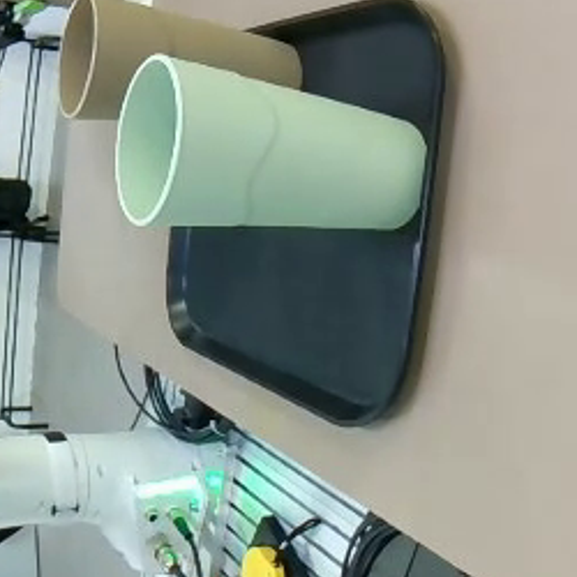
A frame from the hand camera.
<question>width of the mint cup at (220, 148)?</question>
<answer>0.072 m</answer>
